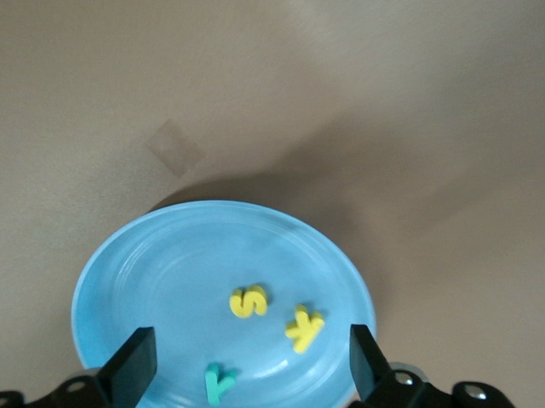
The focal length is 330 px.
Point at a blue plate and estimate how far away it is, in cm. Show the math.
Pixel: (169, 263)
Edges: (72, 304), (371, 304)
Size in the image = 371 - 72 = 299 px
Real size: about 18.8 cm
Distance from the camera = focal length * real size / size in the image = 330 * 18.8 / 299 = 20.7 cm
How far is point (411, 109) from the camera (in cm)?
19.1
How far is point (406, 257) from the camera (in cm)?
22.2
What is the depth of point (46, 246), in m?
0.219
